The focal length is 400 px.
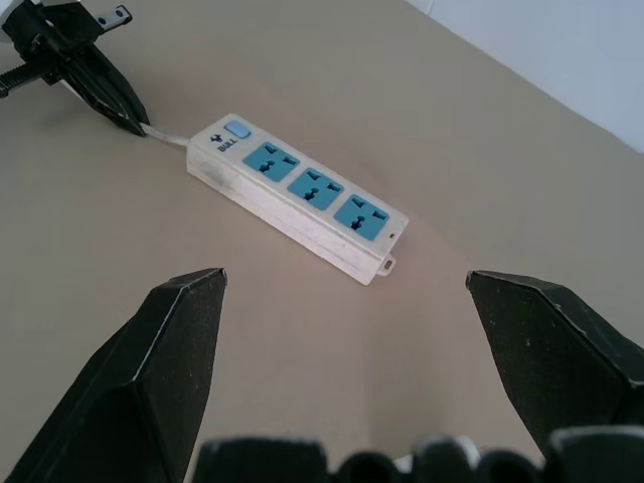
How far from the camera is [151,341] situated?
0.06 m

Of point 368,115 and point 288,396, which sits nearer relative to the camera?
point 288,396

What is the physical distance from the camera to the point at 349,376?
0.27 m

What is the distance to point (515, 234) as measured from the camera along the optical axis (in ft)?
1.33

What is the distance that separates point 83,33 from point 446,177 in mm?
356

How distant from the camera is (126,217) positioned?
0.964 feet

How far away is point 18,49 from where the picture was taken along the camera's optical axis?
298mm

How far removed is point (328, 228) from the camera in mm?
303

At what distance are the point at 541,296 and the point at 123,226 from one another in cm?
28.4

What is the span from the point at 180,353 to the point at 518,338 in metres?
0.07

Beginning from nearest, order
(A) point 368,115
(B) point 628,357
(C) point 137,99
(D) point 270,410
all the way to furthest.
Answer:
(B) point 628,357, (D) point 270,410, (C) point 137,99, (A) point 368,115

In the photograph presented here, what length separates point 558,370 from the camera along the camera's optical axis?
0.226ft

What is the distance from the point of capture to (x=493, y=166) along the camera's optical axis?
1.500 feet

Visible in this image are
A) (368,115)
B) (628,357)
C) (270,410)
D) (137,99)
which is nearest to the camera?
(628,357)

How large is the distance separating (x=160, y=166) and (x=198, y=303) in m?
0.28

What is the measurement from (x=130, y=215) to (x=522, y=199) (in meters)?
0.40

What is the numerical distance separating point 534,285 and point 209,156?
0.914ft

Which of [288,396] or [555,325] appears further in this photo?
[288,396]

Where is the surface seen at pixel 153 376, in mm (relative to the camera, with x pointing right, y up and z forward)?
(-25, -21, 61)

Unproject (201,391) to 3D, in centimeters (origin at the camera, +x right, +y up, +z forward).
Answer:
(-2.4, -3.2, 8.3)

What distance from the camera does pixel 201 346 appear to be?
0.08 m

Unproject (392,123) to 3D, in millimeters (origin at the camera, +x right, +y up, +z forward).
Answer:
(88, 135, 456)

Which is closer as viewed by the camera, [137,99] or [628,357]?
[628,357]
